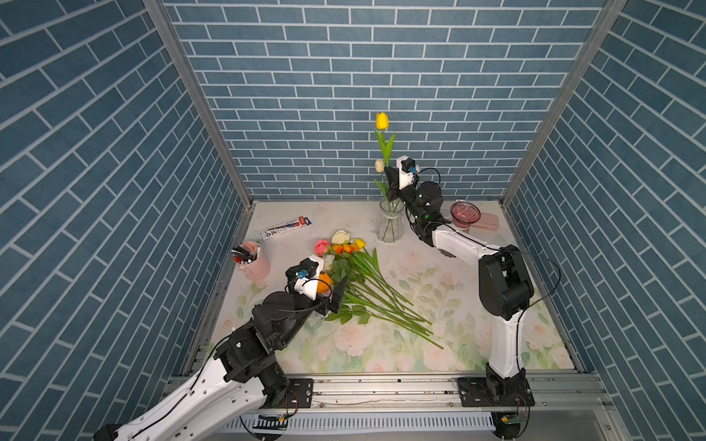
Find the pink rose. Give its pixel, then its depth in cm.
(320, 246), 99.7 cm
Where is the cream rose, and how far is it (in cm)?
(340, 235), 105.4 cm
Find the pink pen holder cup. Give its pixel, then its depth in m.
(251, 260), 0.896 m
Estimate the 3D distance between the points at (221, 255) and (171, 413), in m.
0.69
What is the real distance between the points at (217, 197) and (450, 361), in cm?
99.2
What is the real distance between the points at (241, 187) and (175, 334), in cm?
62.1
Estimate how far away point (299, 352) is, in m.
0.83
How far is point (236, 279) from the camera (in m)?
0.98
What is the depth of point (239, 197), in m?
1.21
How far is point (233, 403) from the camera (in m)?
0.58
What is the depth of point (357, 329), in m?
0.87
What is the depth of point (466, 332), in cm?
86.8
